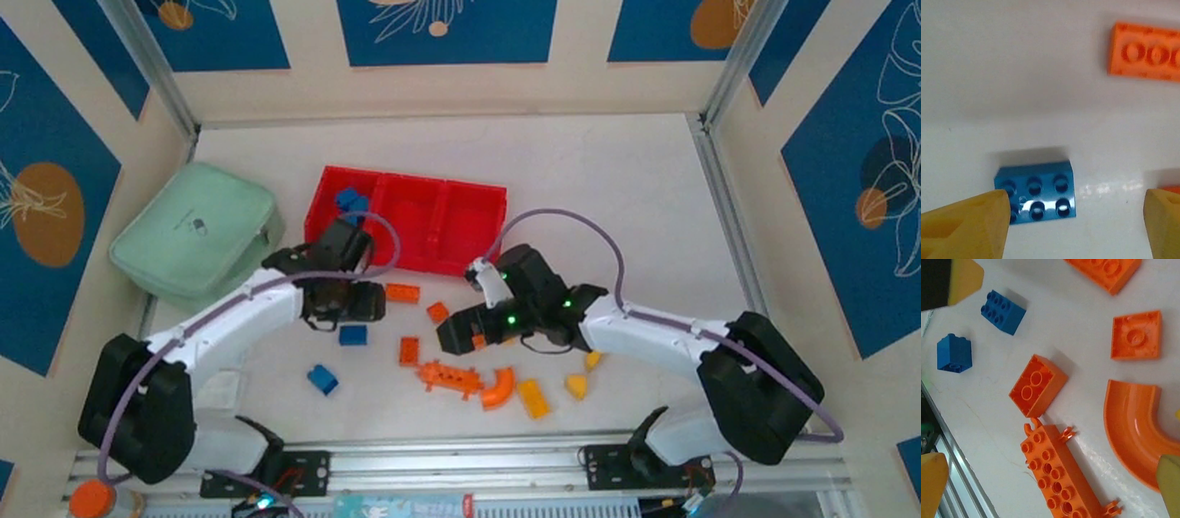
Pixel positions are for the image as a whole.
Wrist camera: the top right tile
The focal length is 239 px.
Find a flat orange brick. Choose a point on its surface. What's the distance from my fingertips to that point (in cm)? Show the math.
Where the fingertips would meet: at (1076, 201), depth: about 9.4 cm
Flat orange brick: at (1160, 52), depth: about 15.3 cm
Ahead = object depth - fingertip depth = 15.3 - 9.4 = 5.9 cm
Right of the fingertips: about 5.5 cm
Down from the fingertips: about -7.3 cm
Straight-line distance = sqrt(ahead^2 + right^2 + down^2) = sqrt(5.9^2 + 5.5^2 + (-7.3)^2) = 10.9 cm
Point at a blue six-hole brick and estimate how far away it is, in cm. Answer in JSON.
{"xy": [1037, 190], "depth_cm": 14.5}
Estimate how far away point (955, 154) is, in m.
0.155
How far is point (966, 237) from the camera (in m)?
0.061
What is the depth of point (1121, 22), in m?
0.154
